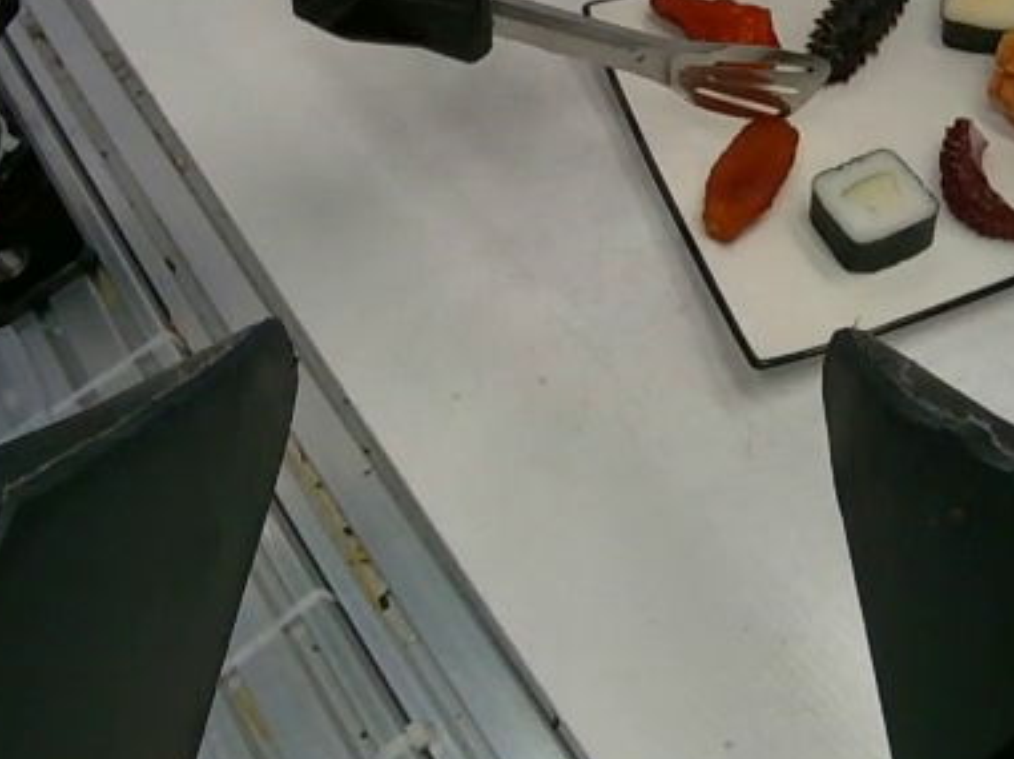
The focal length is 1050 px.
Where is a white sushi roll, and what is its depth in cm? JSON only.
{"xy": [874, 206], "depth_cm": 41.7}
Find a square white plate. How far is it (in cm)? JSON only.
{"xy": [786, 291], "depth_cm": 42.5}
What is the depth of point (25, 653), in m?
0.080
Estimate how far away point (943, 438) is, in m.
0.100
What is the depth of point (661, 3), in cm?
50.1
